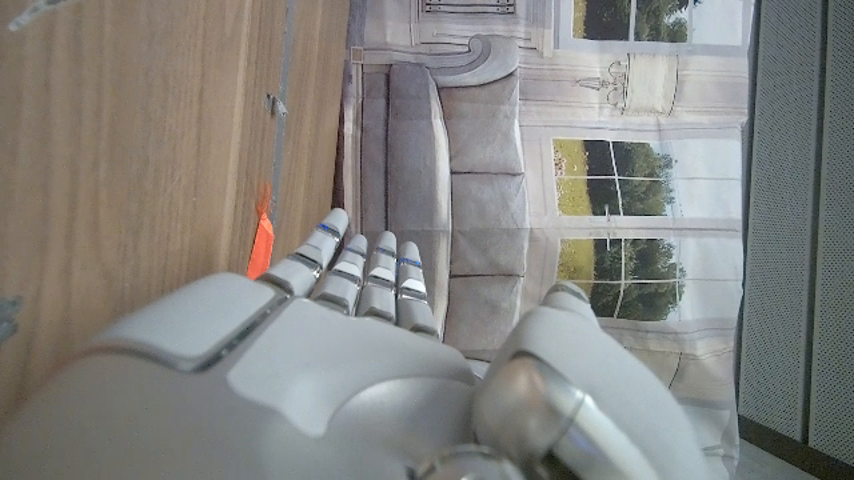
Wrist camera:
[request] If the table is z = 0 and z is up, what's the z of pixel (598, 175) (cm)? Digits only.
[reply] 52.0
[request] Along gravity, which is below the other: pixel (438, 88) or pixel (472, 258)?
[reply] pixel (438, 88)
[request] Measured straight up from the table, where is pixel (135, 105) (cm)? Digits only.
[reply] 0.0
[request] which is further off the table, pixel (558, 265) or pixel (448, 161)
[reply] pixel (558, 265)
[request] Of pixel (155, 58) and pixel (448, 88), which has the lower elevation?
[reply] pixel (155, 58)
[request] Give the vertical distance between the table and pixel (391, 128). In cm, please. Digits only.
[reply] 10.2
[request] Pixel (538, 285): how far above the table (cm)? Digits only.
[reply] 41.9
